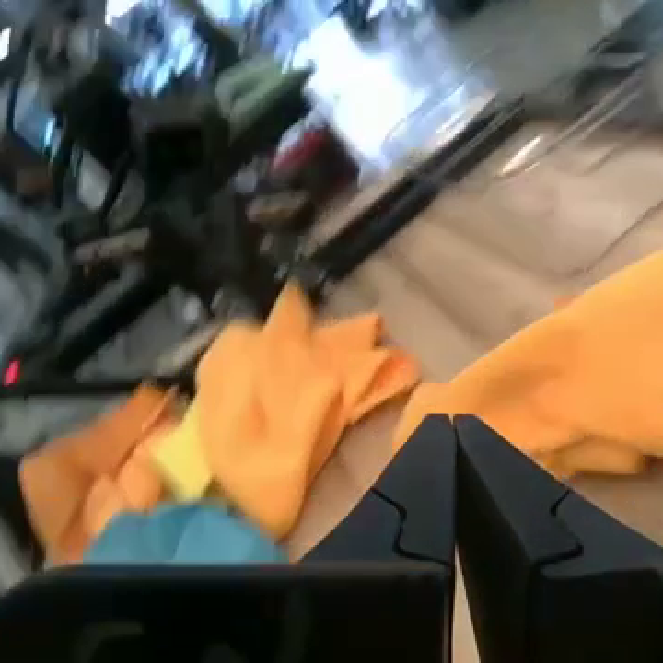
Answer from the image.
Prompt: Would the NumPy slice img[:, :img.shape[1] // 2] include the part of the blue cloth at (188, 533)?
Response: yes

Prompt: Reading the photo left to right like a line of English text, do you come to the blue cloth at (188, 533) before or after the photo's centre?
Response: before

